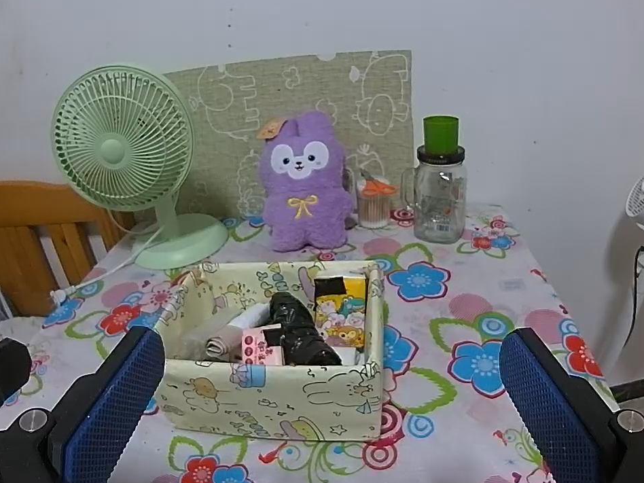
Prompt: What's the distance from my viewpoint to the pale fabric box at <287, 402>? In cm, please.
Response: About 29.7 centimetres.

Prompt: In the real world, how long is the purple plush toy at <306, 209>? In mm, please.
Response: About 216 millimetres.

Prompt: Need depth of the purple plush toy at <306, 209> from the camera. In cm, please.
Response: About 62.4 centimetres.

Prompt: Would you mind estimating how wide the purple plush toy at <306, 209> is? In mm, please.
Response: About 121 millimetres.

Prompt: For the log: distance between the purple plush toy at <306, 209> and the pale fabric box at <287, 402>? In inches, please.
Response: About 14.2 inches.

